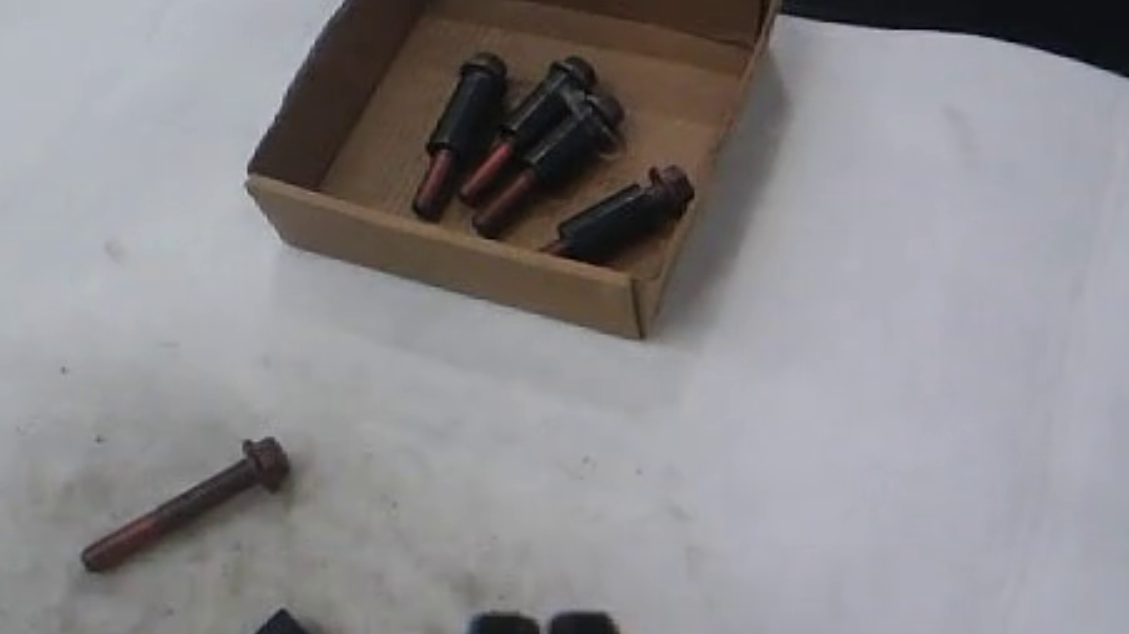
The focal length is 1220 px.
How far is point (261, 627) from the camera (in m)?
0.39
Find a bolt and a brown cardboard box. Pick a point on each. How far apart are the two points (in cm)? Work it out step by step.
Bolt: at (266, 468), depth: about 41.1 cm
Brown cardboard box: at (670, 18), depth: about 49.3 cm
Difference in the image plane: about 22.6 cm
Depth difference = 49.3 - 41.1 = 8.2 cm
Straight-line distance = sqrt(difference in the image plane^2 + depth difference^2) = sqrt(22.6^2 + 8.2^2) = 24.0 cm
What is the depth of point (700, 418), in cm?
41.6
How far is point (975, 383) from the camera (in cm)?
40.8
